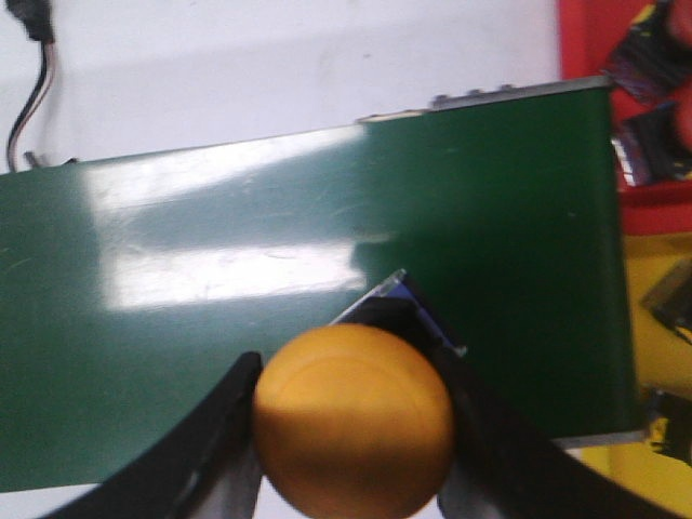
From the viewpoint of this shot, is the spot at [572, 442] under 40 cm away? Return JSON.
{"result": true}
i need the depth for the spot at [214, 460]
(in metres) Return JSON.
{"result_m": 0.074}
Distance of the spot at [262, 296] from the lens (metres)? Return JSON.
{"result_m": 0.241}
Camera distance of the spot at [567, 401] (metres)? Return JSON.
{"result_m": 0.228}
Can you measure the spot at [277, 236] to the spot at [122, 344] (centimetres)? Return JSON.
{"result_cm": 8.7}
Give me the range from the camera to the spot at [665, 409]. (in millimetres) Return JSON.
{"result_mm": 256}
